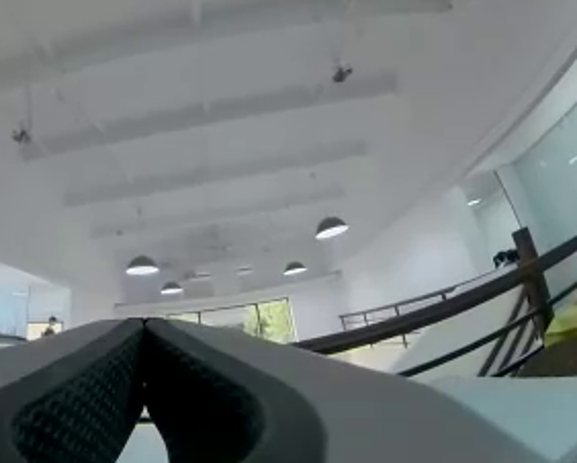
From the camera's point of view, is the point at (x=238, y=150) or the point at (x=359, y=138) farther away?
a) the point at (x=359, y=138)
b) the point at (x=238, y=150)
a
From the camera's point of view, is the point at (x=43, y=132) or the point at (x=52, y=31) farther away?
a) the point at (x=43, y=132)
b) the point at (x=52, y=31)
a
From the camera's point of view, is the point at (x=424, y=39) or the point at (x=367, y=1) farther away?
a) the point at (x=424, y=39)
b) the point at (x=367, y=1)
a
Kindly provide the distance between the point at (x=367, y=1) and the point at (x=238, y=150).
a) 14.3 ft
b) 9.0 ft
b
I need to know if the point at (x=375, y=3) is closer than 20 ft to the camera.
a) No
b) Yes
b
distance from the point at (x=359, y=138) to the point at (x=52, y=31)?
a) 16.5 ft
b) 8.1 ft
a
